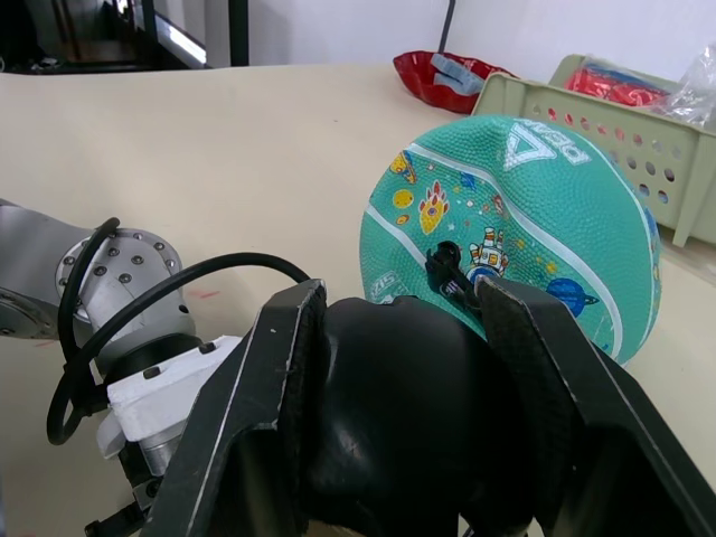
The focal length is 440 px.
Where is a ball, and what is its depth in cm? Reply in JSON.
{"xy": [526, 234], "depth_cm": 21.4}
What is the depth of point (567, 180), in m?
0.209
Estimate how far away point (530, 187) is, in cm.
21.6
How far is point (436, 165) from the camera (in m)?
0.265
